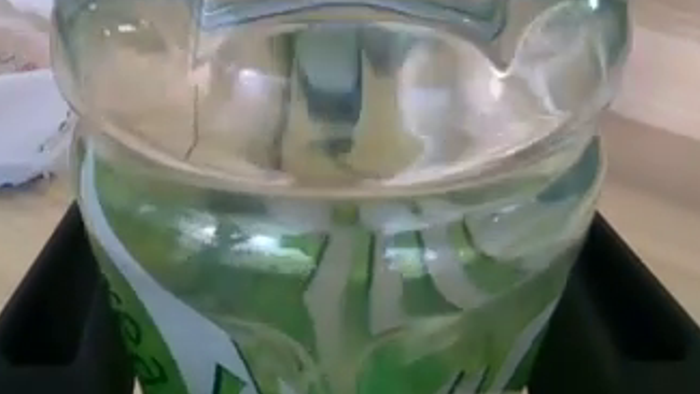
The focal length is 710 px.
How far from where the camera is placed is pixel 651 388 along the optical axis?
0.258 ft

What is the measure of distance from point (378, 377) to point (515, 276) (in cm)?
1.9

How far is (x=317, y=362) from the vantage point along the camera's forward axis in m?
0.079

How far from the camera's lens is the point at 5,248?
0.331 m

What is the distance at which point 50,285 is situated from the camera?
88 millimetres

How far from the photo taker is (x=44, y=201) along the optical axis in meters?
0.365

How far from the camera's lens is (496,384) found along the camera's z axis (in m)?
0.090

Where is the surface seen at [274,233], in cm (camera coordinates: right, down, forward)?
(-0.8, 0.4, 7.4)

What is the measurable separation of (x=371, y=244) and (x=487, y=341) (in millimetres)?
20

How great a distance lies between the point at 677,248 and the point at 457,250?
0.442 metres

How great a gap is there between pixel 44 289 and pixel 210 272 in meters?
0.027

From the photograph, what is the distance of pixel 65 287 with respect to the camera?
0.089m

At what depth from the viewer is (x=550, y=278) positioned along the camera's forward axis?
0.086 meters

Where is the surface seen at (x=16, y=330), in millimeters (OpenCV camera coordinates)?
(-40, 16, 81)

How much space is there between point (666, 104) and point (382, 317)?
0.601m

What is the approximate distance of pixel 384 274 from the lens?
7.5cm

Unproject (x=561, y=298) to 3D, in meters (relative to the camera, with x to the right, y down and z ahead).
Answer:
(0.026, 0.013, 0.093)
